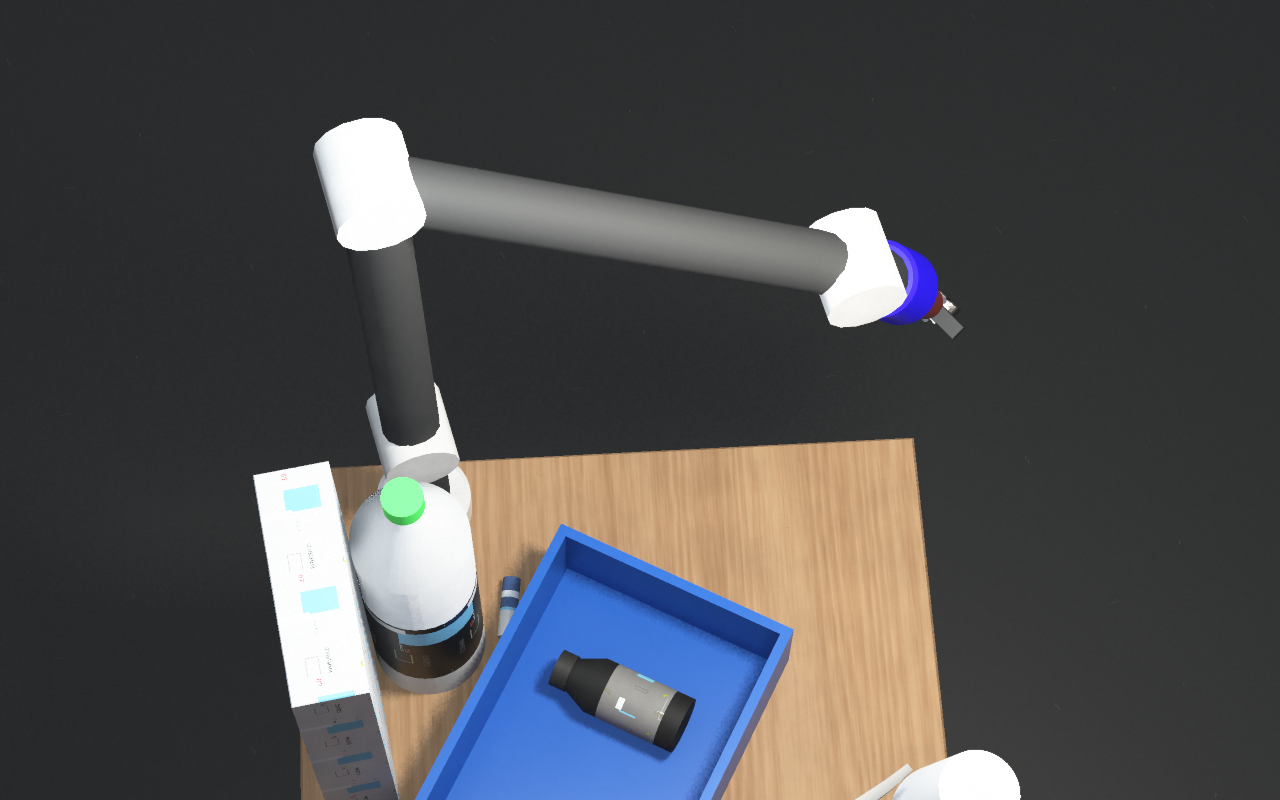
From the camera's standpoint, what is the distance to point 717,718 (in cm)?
220.7

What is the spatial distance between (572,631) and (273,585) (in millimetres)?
372

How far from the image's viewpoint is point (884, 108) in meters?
3.16

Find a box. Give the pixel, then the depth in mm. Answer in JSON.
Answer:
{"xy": [325, 634], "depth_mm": 1911}

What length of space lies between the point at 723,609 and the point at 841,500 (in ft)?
0.56

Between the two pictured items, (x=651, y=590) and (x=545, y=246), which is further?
(x=651, y=590)

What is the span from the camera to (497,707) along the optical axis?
2209 millimetres

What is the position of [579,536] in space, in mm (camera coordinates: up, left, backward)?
(-107, 47, -2190)

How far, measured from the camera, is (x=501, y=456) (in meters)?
2.99

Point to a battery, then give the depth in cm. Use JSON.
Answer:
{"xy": [508, 601], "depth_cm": 223.3}

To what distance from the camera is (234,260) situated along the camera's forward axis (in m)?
3.08

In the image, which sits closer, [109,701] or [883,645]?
[883,645]

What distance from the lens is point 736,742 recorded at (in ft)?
6.97

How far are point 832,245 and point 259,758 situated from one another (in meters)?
1.17

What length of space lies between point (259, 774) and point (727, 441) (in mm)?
604

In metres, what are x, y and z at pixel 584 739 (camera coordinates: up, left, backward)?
(-0.266, 0.043, -2.199)

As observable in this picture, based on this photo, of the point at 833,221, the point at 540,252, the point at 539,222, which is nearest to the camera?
the point at 539,222

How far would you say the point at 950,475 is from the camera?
9.778ft

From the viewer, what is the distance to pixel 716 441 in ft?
9.82
